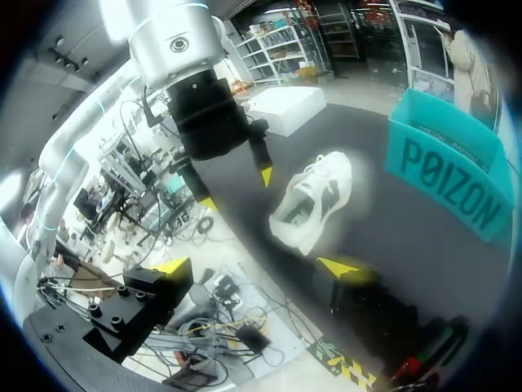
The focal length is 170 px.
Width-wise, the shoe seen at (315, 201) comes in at 12 centimeters.
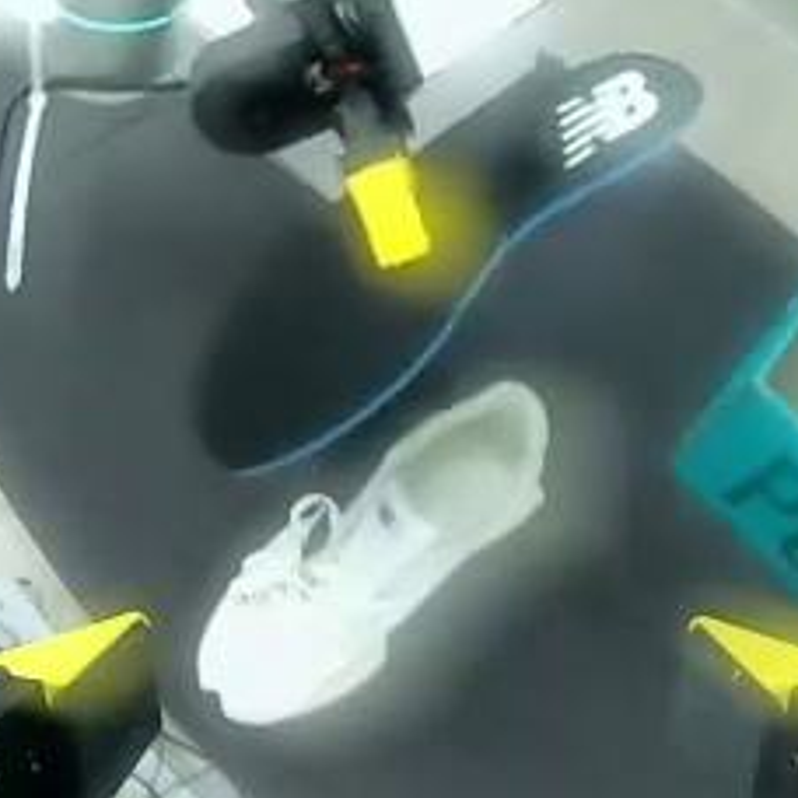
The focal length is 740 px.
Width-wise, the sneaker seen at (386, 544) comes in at 10 centimeters.
